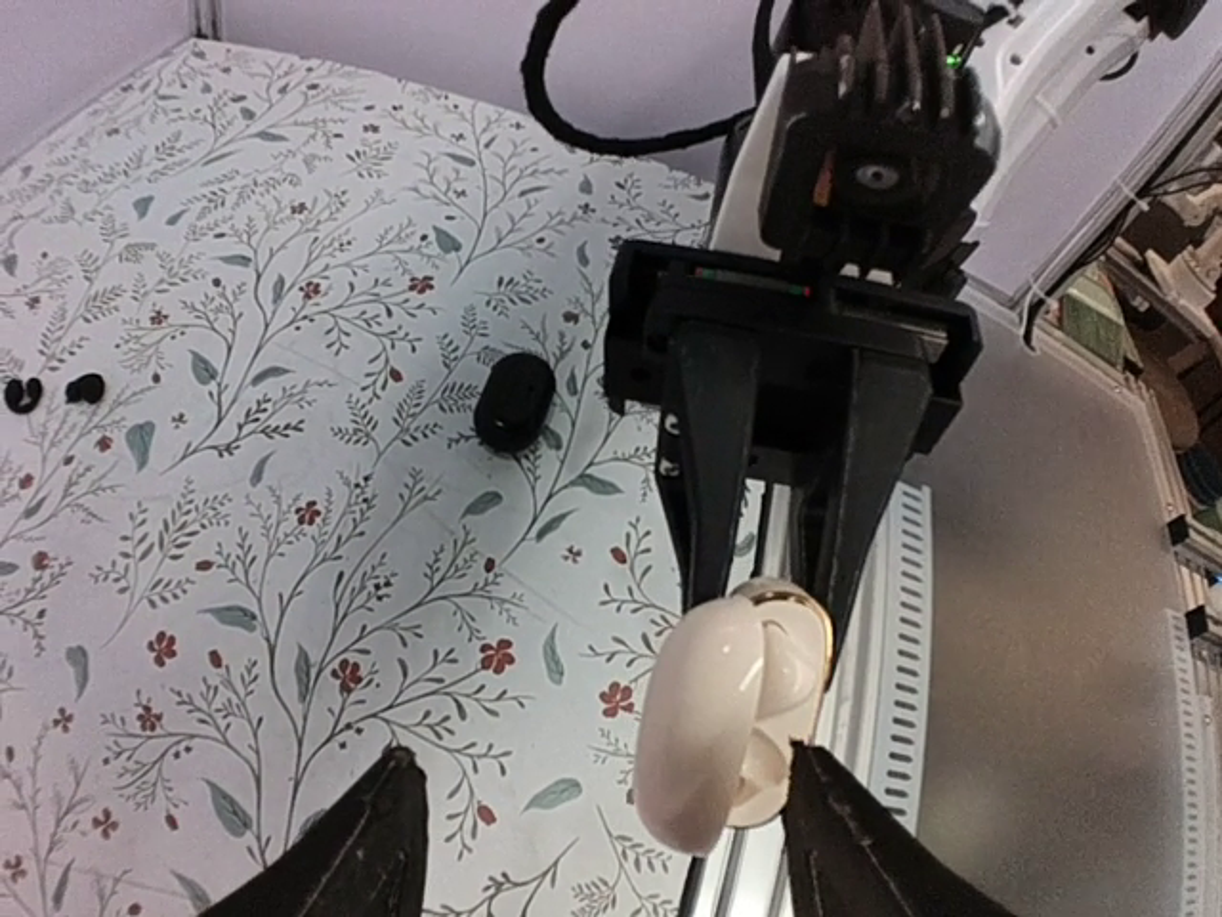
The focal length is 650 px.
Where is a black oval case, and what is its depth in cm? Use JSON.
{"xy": [512, 402], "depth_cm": 35.9}
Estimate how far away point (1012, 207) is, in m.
0.556
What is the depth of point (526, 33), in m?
0.551
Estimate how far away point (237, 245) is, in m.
0.397
